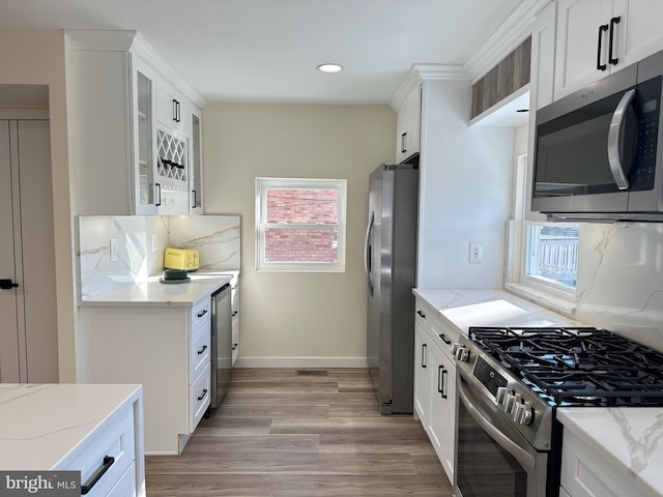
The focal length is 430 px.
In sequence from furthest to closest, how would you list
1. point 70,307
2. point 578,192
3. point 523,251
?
point 523,251 → point 70,307 → point 578,192

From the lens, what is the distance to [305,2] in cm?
201

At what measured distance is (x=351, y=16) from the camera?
2.14m

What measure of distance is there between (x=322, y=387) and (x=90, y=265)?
6.58 ft

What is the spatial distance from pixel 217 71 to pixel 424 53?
143cm

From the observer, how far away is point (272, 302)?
404 cm

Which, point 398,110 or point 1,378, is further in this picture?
point 398,110

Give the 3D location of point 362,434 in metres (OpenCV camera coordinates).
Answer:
(0.20, 1.22, 2.84)

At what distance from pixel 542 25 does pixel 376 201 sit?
1.61 m

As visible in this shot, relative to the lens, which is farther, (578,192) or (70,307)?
(70,307)

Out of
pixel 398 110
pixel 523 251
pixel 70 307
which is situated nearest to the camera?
pixel 70 307

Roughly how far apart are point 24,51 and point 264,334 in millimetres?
2748

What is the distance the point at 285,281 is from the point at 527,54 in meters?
2.69

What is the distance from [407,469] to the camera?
2451 millimetres

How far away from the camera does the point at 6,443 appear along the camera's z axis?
0.94 m

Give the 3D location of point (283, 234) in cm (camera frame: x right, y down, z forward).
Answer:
(-46, -13, 411)

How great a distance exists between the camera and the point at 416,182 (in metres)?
2.97

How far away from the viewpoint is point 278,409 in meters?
3.19

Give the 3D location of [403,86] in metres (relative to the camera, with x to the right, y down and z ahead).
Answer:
(0.55, -1.24, 3.29)

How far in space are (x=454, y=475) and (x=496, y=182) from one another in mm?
1872

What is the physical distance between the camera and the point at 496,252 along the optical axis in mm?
3002

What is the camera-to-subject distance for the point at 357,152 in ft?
13.0
